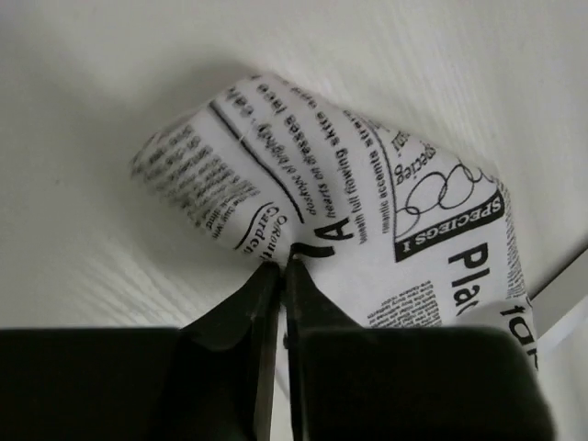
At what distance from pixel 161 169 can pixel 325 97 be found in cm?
6.1

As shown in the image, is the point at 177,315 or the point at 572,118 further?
the point at 572,118

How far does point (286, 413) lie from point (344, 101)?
156 mm

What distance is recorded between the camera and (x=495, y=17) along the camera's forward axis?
0.455 ft

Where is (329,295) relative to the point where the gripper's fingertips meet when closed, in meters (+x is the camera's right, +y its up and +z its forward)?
(0.020, -0.014, 0.007)

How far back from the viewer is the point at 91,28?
0.097 meters

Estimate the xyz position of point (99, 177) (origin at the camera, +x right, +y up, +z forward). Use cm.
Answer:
(-6.2, 1.5, 11.2)

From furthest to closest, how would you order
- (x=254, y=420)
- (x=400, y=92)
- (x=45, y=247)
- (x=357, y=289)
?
(x=357, y=289) > (x=400, y=92) > (x=45, y=247) > (x=254, y=420)

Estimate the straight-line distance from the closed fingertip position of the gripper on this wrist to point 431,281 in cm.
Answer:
7.5

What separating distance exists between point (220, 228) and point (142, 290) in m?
0.038

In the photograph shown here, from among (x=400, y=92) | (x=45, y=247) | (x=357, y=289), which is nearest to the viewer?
(x=45, y=247)

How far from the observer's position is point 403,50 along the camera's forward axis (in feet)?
0.427

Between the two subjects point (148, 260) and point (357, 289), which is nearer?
point (148, 260)

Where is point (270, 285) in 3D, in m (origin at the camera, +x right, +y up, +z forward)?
(-0.008, -0.018, 0.111)

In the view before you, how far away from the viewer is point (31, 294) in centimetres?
11.9

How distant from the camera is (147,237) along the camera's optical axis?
12.5 cm

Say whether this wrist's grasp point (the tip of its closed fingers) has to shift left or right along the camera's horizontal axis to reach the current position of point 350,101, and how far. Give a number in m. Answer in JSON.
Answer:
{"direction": "right", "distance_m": 0.026}

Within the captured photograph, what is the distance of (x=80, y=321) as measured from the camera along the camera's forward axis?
0.129m

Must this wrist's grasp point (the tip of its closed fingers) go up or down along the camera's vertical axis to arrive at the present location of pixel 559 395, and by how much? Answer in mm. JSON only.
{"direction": "down", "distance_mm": 127}

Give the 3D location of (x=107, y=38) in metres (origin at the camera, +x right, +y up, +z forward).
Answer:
(-0.053, 0.052, 0.099)

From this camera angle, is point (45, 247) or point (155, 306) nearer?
point (45, 247)

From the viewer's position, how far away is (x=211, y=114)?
0.353ft

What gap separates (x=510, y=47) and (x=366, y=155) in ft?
0.270

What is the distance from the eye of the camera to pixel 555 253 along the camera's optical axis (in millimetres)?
215

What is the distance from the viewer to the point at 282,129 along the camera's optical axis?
114 mm

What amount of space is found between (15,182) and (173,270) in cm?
5.5
